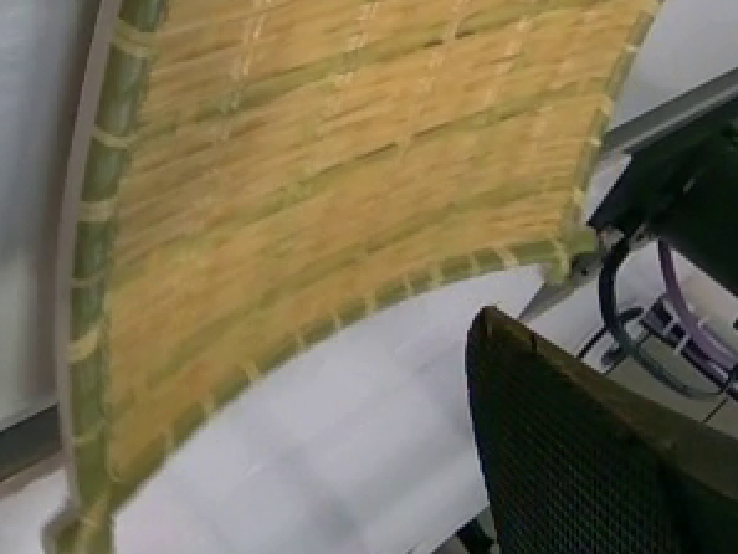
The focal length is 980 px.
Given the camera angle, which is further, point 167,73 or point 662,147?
point 662,147

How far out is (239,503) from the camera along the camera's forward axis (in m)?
0.377

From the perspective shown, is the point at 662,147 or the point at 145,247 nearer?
the point at 145,247

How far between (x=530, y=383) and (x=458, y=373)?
1.220ft

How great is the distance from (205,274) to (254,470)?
0.528 ft

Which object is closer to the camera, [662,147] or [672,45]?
[672,45]

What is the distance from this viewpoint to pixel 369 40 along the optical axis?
200 millimetres

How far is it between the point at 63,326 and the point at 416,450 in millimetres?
388

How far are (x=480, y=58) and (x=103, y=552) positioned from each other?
148mm

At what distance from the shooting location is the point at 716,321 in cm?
83.4

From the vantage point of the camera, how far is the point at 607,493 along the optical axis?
9.9 cm

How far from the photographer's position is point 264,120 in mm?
190

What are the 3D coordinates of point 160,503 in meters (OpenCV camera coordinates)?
(-0.066, 0.072, 0.308)

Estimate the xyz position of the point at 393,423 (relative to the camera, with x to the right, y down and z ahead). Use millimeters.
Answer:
(10, 67, 465)

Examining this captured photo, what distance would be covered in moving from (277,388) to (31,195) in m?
0.164

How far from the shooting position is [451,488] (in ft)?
2.457

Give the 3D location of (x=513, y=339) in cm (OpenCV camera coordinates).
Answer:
(1.8, 0.8, 13.2)

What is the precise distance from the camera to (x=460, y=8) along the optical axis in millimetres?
220

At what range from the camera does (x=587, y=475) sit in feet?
0.340

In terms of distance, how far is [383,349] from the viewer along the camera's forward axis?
0.366 m

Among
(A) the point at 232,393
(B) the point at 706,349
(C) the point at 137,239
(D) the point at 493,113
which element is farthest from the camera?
(B) the point at 706,349

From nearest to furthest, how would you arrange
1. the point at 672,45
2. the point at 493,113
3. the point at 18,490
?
the point at 18,490
the point at 493,113
the point at 672,45

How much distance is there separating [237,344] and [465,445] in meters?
0.444
